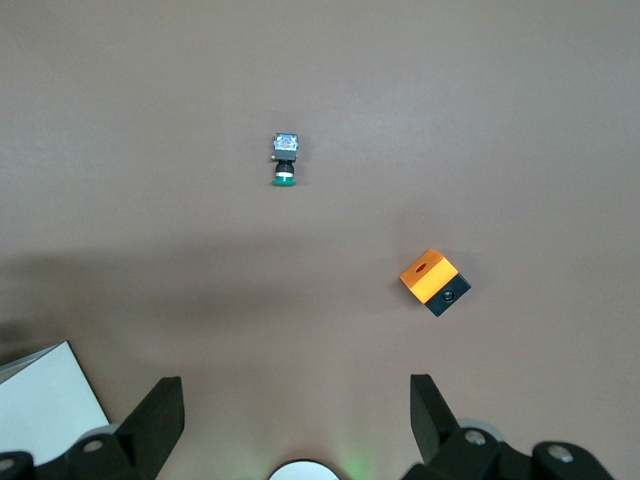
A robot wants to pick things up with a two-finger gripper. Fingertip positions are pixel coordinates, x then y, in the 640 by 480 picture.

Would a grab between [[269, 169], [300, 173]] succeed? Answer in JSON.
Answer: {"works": true}

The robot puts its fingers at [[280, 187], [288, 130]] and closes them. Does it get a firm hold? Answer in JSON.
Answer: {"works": true}

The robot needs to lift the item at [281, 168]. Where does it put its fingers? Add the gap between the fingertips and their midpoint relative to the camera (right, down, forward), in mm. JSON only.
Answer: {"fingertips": [[269, 160], [303, 160]], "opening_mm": 54, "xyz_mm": [-57, -129, 615]}

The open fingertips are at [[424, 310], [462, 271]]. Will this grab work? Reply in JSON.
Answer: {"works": true}

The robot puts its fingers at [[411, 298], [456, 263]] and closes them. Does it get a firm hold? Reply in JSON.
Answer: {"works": true}

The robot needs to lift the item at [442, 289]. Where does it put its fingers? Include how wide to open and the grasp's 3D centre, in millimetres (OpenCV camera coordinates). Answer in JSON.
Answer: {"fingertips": [[414, 301], [457, 263]], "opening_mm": 90, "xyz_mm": [179, 65, 613]}

